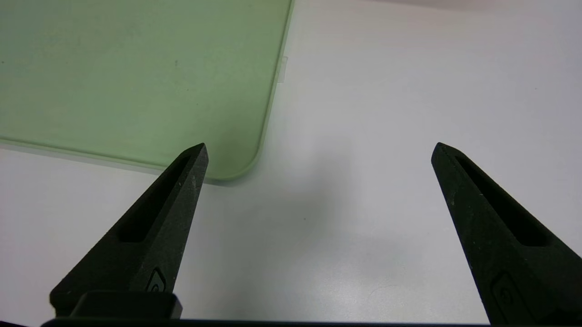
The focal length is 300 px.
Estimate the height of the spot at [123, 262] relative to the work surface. 189 mm
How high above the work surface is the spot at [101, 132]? 0 mm
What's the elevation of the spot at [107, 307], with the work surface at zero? 199 mm
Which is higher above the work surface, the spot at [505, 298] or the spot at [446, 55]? The spot at [505, 298]
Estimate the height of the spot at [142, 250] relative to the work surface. 187 mm
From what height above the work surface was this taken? 258 mm
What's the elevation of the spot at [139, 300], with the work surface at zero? 198 mm
